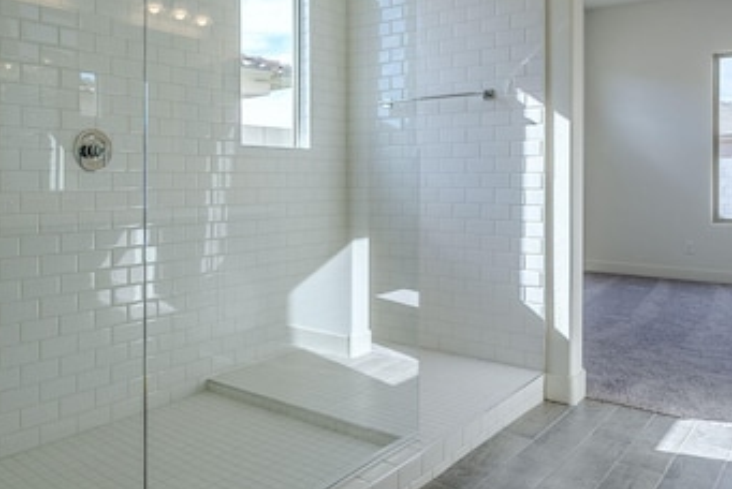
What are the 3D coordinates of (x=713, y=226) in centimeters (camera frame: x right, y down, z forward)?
(335, -22, 680)

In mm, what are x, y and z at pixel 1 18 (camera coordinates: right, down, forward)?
(-1269, -785, 2034)

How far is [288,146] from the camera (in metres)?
3.09

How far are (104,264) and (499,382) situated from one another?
71.6 inches

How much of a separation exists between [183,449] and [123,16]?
168cm

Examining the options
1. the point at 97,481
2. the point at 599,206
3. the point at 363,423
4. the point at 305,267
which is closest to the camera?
the point at 97,481

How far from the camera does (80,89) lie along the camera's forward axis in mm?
2278

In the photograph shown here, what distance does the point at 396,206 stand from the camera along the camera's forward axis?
323 centimetres

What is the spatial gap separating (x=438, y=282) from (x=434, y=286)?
3cm

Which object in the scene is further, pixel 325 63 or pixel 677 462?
pixel 325 63

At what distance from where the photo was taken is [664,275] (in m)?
7.09

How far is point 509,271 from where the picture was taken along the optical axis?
331 cm

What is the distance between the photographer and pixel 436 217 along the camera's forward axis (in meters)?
3.50

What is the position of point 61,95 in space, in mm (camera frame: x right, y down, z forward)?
(-1133, -552, 2226)

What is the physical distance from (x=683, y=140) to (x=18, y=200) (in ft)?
21.4

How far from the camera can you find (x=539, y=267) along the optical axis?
322 cm

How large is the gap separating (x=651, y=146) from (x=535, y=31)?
176 inches

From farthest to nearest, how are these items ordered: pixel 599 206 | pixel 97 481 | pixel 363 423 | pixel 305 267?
pixel 599 206 → pixel 305 267 → pixel 363 423 → pixel 97 481

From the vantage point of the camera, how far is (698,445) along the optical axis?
279cm

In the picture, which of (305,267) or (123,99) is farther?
(305,267)

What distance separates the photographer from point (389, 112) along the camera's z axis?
3.22m

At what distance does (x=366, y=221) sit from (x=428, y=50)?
1.00 metres

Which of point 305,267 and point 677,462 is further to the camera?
point 305,267
